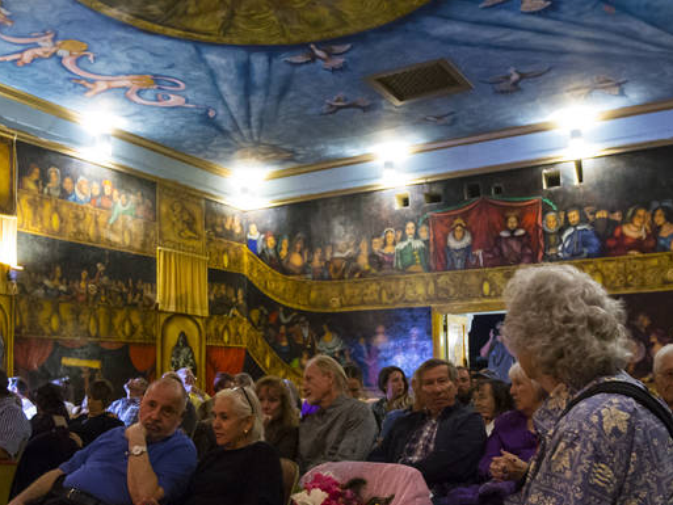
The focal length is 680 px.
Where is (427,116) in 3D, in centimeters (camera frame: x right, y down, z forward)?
(185, -273, 1413)

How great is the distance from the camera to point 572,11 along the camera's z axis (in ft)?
33.7

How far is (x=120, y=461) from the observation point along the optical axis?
3.64m

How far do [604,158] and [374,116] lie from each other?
4.70 meters

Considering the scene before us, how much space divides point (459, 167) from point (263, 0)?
677 cm

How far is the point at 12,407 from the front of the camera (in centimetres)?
622

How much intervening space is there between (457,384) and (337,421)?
897 millimetres

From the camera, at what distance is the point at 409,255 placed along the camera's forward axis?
50.8ft

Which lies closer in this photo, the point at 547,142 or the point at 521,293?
the point at 521,293

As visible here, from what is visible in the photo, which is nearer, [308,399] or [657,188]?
[308,399]

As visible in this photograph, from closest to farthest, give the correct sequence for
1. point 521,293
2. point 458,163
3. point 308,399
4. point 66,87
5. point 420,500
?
point 521,293 → point 420,500 → point 308,399 → point 66,87 → point 458,163

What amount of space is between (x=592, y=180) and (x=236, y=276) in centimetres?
828

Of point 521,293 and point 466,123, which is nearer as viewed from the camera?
point 521,293

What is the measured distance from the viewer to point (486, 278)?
14.6m

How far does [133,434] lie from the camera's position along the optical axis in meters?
3.54

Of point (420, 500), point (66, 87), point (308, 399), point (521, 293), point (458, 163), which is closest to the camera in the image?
point (521, 293)

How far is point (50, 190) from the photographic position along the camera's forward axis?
12.7m

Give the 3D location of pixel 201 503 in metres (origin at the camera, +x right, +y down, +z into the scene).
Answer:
(-0.72, 1.33, 3.51)

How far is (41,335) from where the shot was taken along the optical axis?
12.0 m

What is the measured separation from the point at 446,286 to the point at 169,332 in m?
6.11

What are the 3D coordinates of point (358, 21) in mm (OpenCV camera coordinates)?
(340, -3429, 10560)

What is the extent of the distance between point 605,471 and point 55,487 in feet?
10.2

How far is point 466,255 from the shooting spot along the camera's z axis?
48.9 feet
